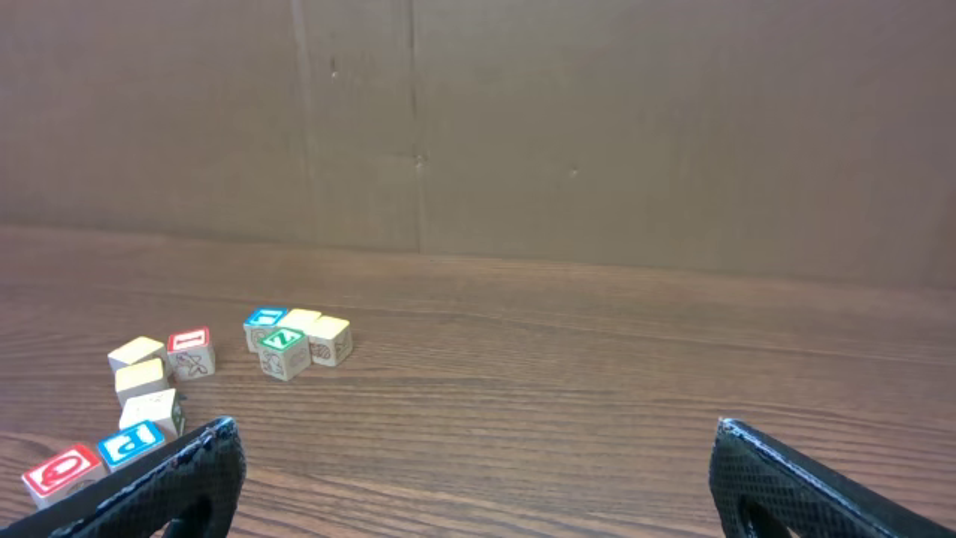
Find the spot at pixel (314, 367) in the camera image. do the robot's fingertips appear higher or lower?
Lower.
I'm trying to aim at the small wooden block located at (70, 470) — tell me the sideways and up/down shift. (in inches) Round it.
Left: 9 inches / down: 6 inches.
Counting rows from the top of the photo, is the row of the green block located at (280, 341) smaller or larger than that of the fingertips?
Smaller.
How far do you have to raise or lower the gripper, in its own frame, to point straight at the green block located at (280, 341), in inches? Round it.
Down: 6 inches.
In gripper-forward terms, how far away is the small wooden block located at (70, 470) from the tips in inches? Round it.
Approximately 5 inches.
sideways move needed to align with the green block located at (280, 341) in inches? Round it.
Left: 6 inches.
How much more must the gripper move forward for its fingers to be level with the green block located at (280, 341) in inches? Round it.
Approximately 11 inches.
